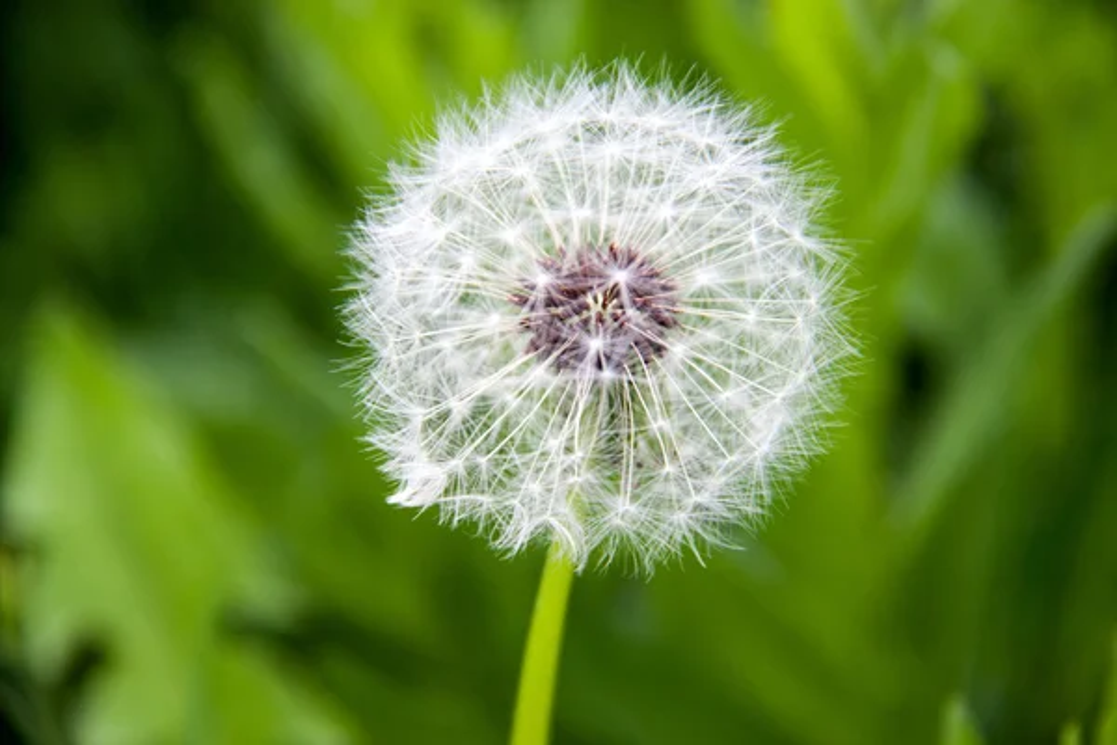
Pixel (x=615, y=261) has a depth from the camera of 204 mm.
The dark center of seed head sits 198 mm from the camera.
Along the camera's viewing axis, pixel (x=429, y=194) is 216 mm out.
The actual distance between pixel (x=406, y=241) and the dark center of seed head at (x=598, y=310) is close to 24 mm.
